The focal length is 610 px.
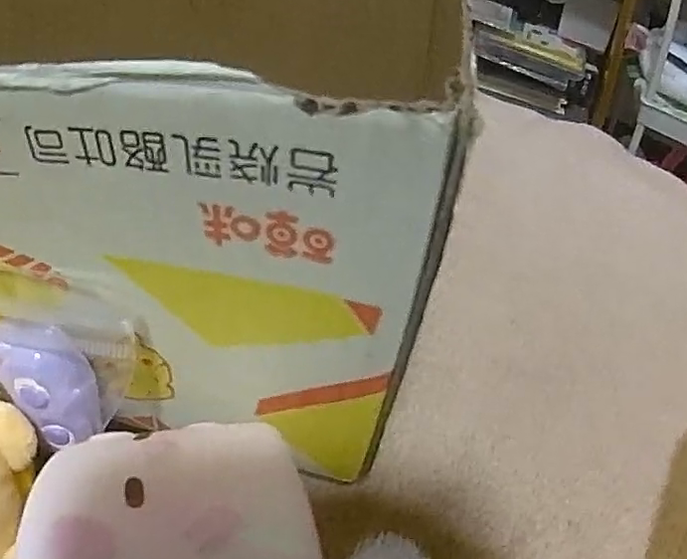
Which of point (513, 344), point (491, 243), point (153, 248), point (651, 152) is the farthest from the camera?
point (651, 152)

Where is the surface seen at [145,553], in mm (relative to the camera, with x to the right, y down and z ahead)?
(-29, 42, 83)

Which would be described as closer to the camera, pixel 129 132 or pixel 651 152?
pixel 129 132

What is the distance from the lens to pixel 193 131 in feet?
0.309

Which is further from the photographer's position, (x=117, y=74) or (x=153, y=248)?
(x=153, y=248)

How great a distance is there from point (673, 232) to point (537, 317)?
13.0cm

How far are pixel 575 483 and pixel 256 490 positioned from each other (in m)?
0.125

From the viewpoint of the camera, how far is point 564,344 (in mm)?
221

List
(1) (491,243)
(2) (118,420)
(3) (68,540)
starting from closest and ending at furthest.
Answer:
(3) (68,540) → (2) (118,420) → (1) (491,243)

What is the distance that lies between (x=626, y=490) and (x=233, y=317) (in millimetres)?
141

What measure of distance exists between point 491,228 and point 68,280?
0.624ft

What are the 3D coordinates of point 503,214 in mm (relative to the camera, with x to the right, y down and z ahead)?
(74, -32, 276)

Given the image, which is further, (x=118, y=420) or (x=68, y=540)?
(x=118, y=420)

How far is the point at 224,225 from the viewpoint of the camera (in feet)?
0.351

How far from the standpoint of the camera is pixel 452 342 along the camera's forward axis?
214 millimetres

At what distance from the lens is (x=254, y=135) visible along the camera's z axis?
0.093m

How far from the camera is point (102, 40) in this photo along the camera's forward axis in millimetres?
231

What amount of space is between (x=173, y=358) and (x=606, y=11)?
968 mm

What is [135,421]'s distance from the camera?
0.534 feet

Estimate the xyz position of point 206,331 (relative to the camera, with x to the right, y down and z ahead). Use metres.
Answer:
(-0.029, 0.011, 0.129)

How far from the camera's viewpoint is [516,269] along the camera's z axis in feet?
0.815

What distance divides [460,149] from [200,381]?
0.085 m

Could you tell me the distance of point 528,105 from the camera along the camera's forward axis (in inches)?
38.61
